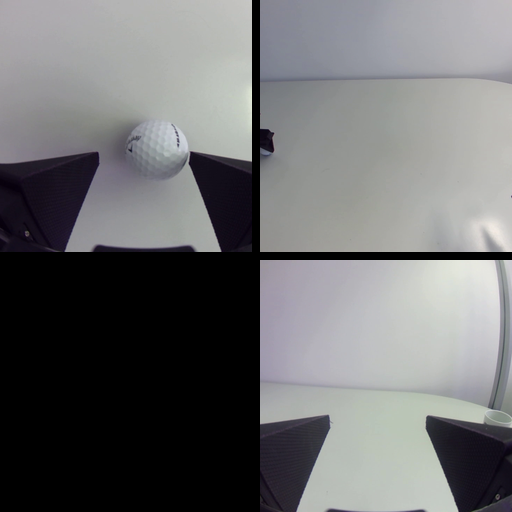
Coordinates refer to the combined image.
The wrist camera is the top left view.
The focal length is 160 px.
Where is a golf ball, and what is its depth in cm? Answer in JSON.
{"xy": [156, 149], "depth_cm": 9.5}
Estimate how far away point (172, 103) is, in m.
0.13
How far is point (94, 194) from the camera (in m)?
0.13
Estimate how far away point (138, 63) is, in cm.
13.1
